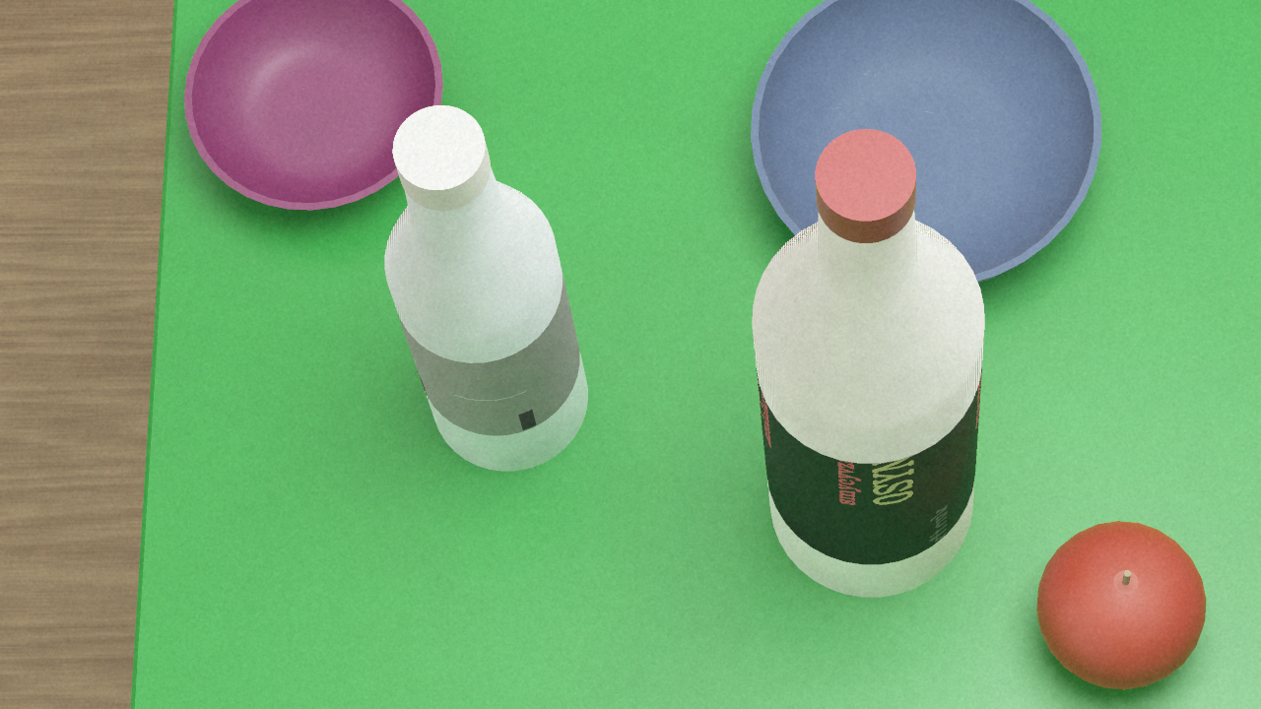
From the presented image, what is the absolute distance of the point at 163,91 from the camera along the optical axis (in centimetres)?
240.6

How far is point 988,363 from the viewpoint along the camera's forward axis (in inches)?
53.76

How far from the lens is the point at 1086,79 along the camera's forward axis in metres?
1.369

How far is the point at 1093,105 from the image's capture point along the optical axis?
53.73 inches

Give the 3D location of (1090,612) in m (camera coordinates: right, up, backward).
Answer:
(0.163, -0.091, -1.273)

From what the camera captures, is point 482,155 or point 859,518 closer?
point 482,155

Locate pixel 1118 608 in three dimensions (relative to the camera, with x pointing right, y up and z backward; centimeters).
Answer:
(17.2, -9.0, -127.1)

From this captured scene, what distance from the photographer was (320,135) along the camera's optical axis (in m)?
1.415

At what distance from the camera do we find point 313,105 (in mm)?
1420

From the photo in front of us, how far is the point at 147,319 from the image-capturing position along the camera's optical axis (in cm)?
234.7

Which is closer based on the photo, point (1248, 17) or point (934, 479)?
point (934, 479)

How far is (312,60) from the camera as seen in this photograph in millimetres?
1427

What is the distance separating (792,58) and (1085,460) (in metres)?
0.192

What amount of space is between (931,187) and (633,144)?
11.8cm

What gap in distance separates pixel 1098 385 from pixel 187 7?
0.395 meters

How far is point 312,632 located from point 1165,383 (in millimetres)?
334

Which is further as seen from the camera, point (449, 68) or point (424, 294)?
point (449, 68)
